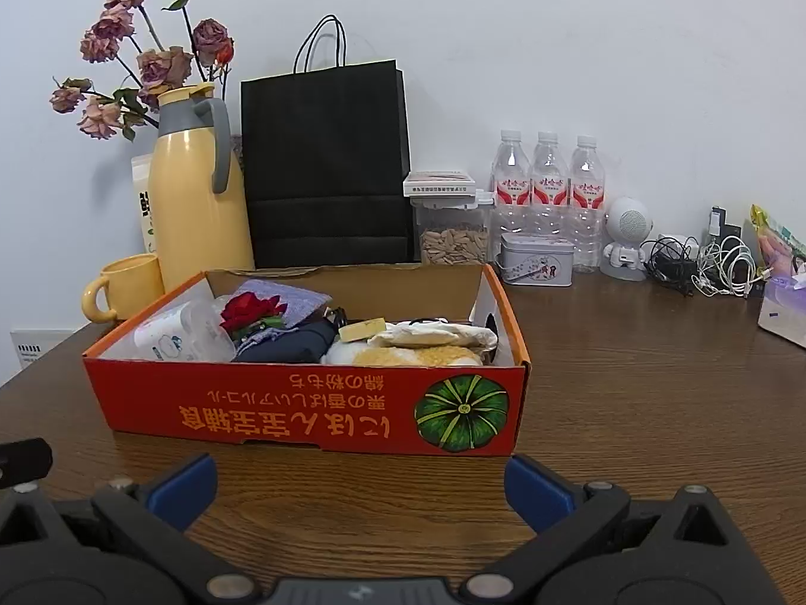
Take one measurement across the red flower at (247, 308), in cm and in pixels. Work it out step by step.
Real size ~ 5.1 cm
Opposite edges: (223, 318), (279, 297)
Size in pixels = sqrt((279 - 223)**2 + (318 - 297)**2) = 60 px
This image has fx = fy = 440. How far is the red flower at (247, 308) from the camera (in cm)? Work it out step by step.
Distance from the camera = focal length * real size / size in pixels = 440 * 5.1 / 60 = 37.4 cm
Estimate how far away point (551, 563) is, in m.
0.06
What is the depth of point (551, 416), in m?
0.32
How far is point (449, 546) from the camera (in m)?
0.22
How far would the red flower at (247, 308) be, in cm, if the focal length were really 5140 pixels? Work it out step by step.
Distance from the camera = focal length * real size / size in pixels = 5140 * 5.1 / 60 = 436.9 cm
